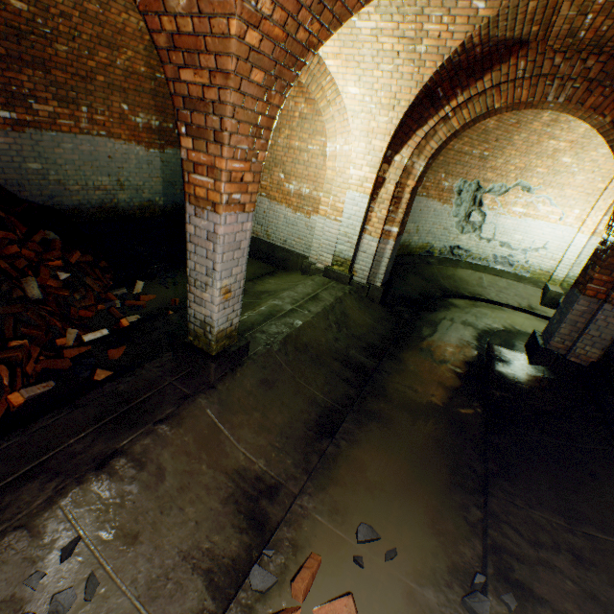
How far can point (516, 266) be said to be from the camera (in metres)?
9.62

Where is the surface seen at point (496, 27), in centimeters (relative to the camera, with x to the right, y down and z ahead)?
(232, -342, 376)

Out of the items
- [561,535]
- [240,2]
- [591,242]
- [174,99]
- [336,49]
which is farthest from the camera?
[591,242]

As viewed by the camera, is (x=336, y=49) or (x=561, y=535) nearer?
(x=561, y=535)

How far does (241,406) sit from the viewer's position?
3393mm

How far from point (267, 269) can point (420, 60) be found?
5.14 meters

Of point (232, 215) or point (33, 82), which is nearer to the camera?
point (232, 215)

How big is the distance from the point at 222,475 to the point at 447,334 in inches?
215

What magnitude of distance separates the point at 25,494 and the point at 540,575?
407 cm

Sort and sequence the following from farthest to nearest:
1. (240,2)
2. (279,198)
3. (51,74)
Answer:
(279,198)
(51,74)
(240,2)

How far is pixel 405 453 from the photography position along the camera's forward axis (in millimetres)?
3635

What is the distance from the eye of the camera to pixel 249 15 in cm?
192

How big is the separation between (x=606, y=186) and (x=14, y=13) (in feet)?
40.7

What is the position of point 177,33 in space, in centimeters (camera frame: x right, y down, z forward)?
(-91, -191, 214)

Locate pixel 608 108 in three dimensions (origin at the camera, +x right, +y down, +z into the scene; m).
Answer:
(4.18, -2.75, 4.25)

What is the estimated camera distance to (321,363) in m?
4.55

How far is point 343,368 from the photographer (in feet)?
15.1

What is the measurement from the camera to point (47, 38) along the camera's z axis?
472cm

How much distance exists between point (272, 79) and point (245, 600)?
393 centimetres

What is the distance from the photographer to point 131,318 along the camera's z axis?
483cm

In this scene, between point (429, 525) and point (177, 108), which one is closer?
point (177, 108)

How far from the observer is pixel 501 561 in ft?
8.71

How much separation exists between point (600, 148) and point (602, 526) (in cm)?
860
